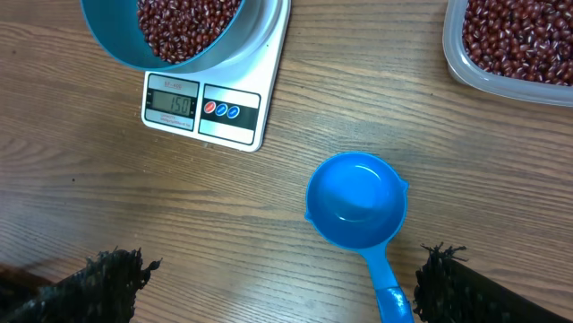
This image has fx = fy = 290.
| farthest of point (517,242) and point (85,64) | Point (85,64). |
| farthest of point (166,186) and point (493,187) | Point (166,186). |
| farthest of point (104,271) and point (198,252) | Point (198,252). |
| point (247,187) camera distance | 0.334 metres. |
